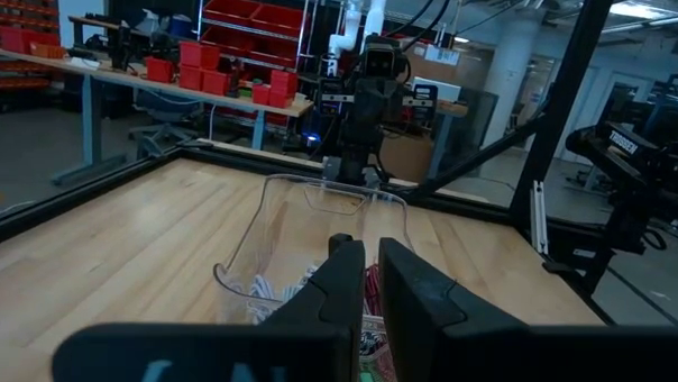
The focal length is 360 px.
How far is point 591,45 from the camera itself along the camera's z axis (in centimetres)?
66.6

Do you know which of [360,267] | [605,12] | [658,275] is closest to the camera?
[360,267]

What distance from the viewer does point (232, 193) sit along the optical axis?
0.639 metres

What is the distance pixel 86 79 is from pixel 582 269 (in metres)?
3.022

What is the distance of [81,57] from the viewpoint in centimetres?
244.7

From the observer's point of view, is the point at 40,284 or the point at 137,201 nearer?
the point at 40,284

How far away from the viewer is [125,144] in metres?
3.467

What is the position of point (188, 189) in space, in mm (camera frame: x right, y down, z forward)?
(-257, -3, 622)

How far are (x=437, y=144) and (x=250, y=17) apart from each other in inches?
93.66

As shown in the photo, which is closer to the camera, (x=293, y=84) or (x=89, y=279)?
(x=89, y=279)

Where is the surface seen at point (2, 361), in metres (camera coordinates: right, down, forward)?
(-0.242, 0.123, 0.262)

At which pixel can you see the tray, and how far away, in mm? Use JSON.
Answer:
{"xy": [276, 202], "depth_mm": 636}

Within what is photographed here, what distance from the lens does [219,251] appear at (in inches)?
17.96

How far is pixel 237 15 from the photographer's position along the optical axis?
3.678 m

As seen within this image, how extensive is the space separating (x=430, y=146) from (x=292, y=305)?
252.6cm

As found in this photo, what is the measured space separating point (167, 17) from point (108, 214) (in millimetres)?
4001

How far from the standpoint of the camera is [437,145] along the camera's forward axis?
2.443 m

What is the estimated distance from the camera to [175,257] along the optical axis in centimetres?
42.5
